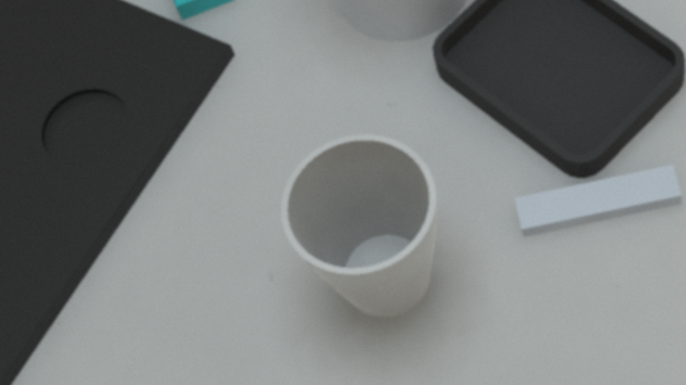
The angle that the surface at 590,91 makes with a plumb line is 90 degrees.
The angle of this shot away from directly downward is 30 degrees.
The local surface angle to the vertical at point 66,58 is 90 degrees.
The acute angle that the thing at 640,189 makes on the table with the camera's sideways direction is 8 degrees.
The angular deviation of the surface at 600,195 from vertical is 90 degrees.
